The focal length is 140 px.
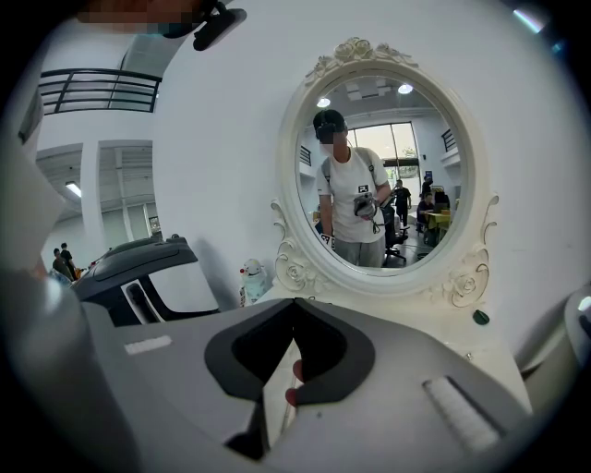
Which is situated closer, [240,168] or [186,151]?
[240,168]

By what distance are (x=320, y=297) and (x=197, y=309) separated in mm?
555

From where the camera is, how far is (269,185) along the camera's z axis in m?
0.46

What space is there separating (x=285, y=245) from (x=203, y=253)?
2.316 ft

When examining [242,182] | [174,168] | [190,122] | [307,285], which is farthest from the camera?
[174,168]

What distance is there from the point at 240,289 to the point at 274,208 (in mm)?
331

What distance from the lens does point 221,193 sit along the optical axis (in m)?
0.59

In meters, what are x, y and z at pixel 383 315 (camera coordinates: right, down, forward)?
(0.244, 0.233, 0.318)

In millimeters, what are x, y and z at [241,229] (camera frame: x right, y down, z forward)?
(-237, -11, 584)

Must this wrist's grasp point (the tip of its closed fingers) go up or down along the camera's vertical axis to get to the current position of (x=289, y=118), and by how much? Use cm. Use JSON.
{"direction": "up", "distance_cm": 37.3}

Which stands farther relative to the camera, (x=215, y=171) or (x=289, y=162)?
(x=215, y=171)

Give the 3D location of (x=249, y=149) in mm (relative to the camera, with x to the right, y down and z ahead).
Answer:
(-172, -309, 462)

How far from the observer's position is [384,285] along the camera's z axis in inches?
12.55

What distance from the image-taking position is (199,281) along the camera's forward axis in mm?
578

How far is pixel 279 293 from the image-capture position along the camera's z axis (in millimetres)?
489

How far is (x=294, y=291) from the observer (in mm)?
479

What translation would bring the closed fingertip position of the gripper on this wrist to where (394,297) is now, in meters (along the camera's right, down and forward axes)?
(0.275, 0.124, 0.207)

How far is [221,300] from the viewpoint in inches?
34.91

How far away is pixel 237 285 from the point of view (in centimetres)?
71.6

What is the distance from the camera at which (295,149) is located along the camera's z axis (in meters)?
0.36

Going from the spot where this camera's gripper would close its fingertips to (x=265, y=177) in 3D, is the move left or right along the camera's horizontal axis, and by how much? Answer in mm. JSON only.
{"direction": "left", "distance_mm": 99}

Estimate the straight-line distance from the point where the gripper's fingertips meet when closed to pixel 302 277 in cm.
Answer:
34.2

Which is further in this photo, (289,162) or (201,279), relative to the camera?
(201,279)

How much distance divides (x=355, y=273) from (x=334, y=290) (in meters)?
0.09

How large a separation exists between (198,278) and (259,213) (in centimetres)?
44.4

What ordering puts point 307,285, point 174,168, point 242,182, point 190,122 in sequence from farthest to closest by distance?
point 174,168, point 190,122, point 242,182, point 307,285

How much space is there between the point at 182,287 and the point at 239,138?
0.66m
